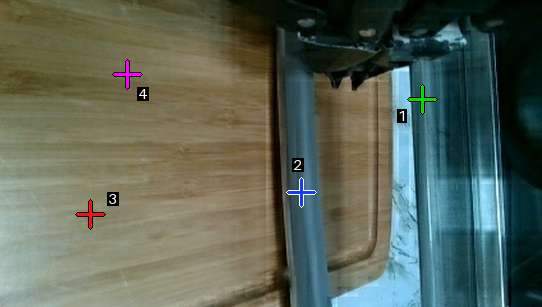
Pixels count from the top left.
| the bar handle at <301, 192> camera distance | 6.9 inches |
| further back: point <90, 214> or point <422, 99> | Point <422, 99> |
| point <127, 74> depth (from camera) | 5.5 inches |
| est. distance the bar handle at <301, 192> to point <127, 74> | 3.4 inches |
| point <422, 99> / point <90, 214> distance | 10.2 inches |
